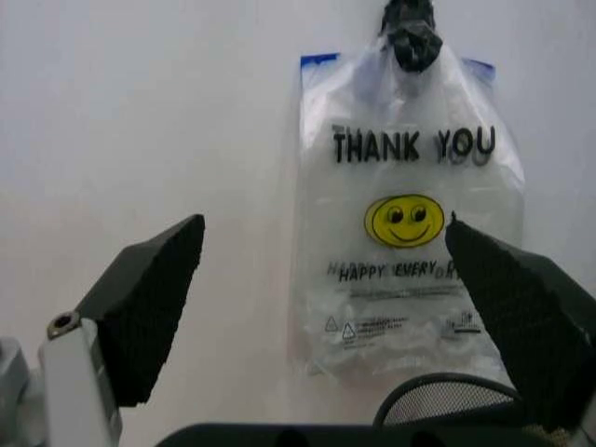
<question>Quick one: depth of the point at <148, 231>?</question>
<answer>Approx. 432 mm</answer>
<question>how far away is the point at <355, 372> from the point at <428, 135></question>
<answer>Approx. 281 mm</answer>
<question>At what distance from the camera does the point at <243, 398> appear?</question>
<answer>Approx. 512 mm</answer>
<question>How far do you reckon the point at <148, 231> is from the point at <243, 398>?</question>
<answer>Approx. 259 mm</answer>
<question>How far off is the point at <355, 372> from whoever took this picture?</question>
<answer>Approx. 455 mm</answer>
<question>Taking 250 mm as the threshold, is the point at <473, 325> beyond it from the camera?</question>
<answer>Yes</answer>
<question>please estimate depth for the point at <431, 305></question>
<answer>Approx. 453 mm</answer>
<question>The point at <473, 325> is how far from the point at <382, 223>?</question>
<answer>Approx. 177 mm</answer>
